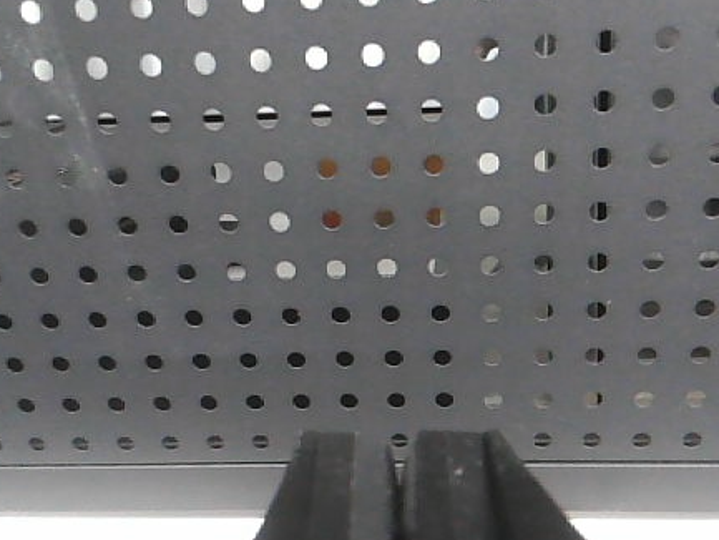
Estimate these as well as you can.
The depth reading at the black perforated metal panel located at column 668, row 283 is 23.8 centimetres.
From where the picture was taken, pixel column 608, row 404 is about 24.1 centimetres away.
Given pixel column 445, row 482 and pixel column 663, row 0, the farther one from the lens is pixel column 663, row 0.
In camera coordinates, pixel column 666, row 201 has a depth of 21.8 centimetres.
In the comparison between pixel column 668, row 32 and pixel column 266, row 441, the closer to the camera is pixel column 668, row 32.
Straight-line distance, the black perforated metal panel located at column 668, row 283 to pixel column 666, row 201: 3.1 centimetres.
